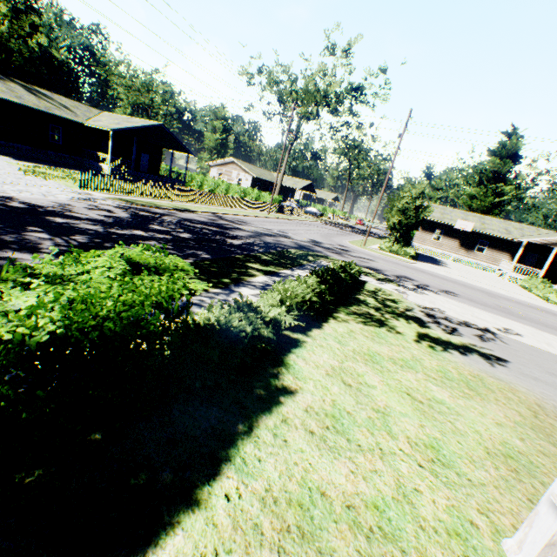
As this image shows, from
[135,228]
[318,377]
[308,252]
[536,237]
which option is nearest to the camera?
[318,377]

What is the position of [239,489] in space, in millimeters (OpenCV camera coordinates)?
(-402, 2191, 2891)

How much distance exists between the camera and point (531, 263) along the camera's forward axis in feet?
131

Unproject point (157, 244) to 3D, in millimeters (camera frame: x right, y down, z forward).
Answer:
(-4548, -1297, 10508)

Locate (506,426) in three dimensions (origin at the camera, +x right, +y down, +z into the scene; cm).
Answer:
(417, 272, 510)

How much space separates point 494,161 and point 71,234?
5194 cm

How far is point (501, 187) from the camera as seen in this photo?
136 feet

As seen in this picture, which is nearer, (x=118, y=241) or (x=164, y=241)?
(x=118, y=241)

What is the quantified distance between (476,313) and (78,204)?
1903 cm

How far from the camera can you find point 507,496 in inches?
144

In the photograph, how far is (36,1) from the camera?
5722 cm

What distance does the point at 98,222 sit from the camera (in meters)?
11.3

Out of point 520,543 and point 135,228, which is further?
point 135,228

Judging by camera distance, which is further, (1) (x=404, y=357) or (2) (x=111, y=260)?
(1) (x=404, y=357)

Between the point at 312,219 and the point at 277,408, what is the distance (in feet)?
138

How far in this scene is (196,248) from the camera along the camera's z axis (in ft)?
37.1

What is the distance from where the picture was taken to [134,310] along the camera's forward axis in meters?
2.59

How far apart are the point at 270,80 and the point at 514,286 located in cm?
3825

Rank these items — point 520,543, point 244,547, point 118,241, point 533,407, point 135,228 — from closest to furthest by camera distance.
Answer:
point 244,547 < point 520,543 < point 533,407 < point 118,241 < point 135,228

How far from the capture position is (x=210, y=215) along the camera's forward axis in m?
21.2

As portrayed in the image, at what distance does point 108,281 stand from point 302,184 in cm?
6178

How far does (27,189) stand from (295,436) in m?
16.9

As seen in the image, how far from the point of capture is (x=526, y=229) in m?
34.7
